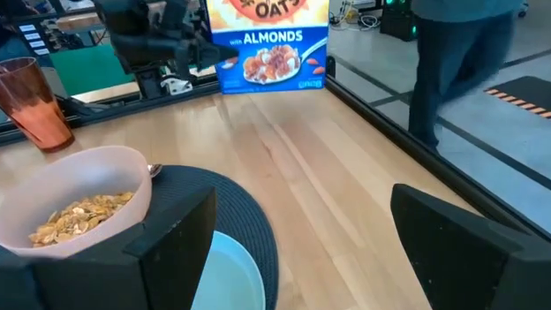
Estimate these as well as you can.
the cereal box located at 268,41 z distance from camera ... 50.2 cm
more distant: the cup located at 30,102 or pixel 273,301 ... The cup located at 30,102
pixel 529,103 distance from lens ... 205.5 cm
